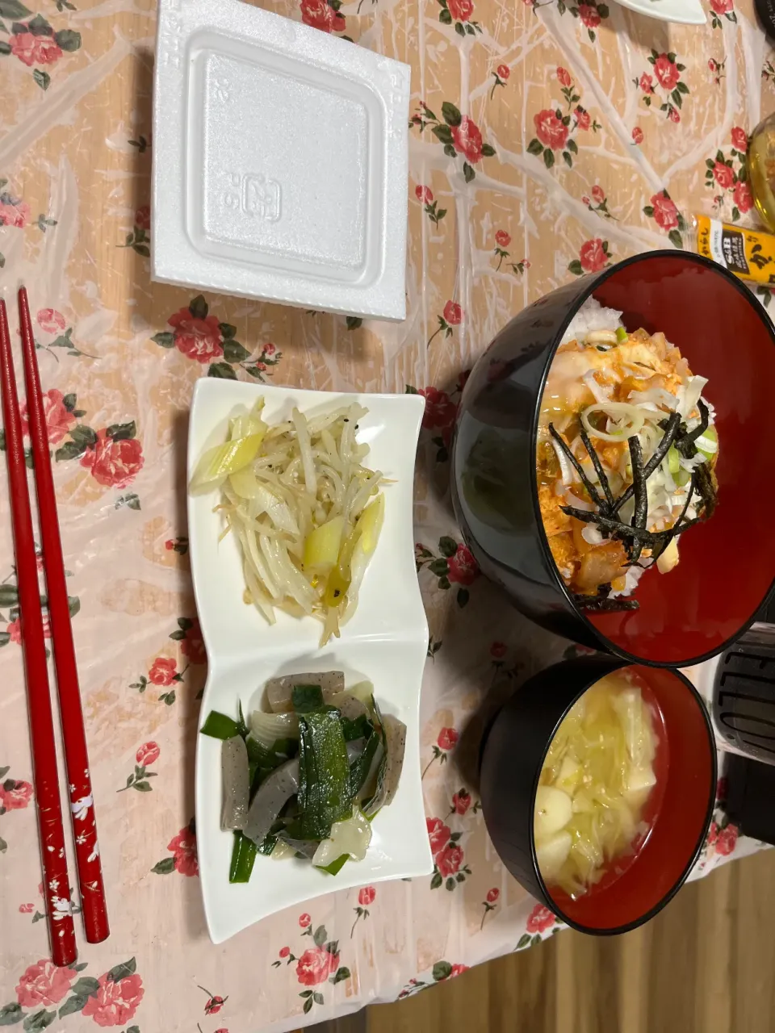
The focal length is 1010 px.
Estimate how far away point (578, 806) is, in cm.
39.5
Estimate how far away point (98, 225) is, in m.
0.35
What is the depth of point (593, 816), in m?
0.40
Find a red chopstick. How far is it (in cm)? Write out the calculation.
Position in the image: (65, 649)
Endpoints: (24, 292), (96, 938)
Size in the image = sqrt((96 - 24)**2 + (938 - 292)**2) = 650 px
Real size ~ 21.6 cm
Depth = focal length * real size / size in the image = 1010 * 21.6 / 650 = 33.6 cm
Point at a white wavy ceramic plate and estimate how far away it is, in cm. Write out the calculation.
Position in the image: (295, 646)
Endpoints: (299, 903), (316, 395)
Size in the image = sqrt((316 - 299)**2 + (903 - 395)**2) = 508 px
Real size ~ 18.2 cm
Depth = focal length * real size / size in the image = 1010 * 18.2 / 508 = 36.2 cm
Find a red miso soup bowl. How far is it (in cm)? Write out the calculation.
Position in the image: (668, 793)
Endpoints: (565, 661), (642, 923)
Size in the image = sqrt((642 - 565)**2 + (923 - 661)**2) = 273 px
Real size ~ 10.6 cm
Depth = focal length * real size / size in the image = 1010 * 10.6 / 273 = 39.2 cm
